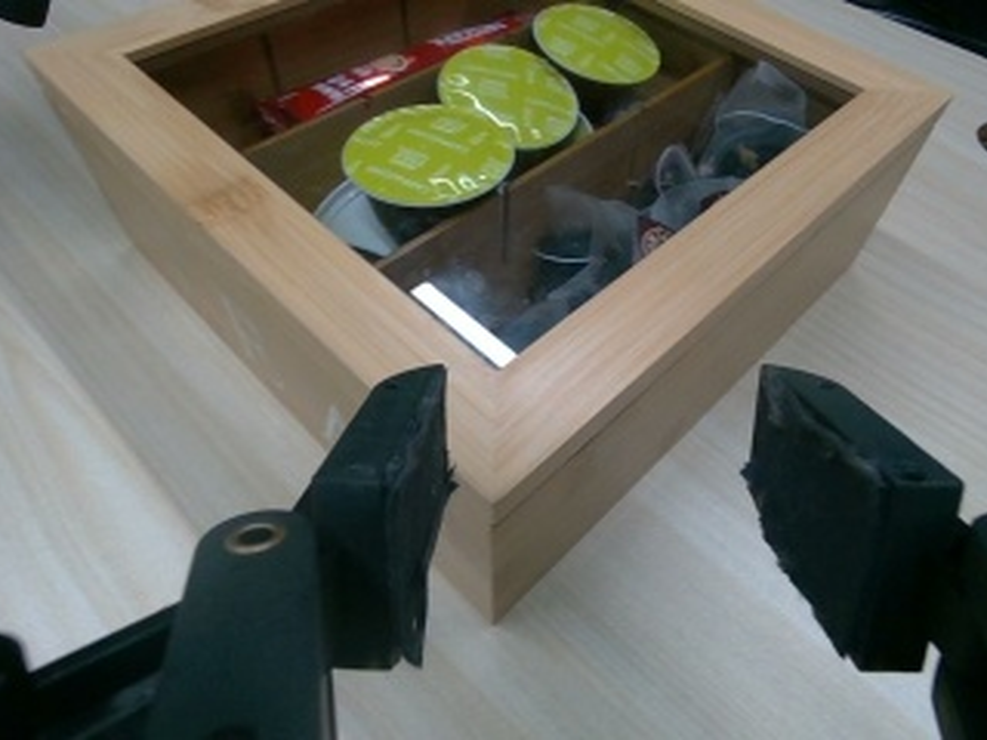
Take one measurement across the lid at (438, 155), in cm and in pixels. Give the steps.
Actual span ~ 5.3 cm
Endpoints: (343, 155), (513, 155)
Span in pixels = 513 - 343 = 170 px
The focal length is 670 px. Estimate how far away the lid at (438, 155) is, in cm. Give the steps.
Distance from the camera = focal length * actual span / span in pixels = 670 * 5.3 / 170 = 20.9 cm
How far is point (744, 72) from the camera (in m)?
0.267
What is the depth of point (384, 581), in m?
0.071
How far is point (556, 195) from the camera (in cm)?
22.9
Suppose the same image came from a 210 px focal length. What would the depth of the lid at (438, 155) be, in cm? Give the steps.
Distance from the camera = focal length * actual span / span in pixels = 210 * 5.3 / 170 = 6.5 cm
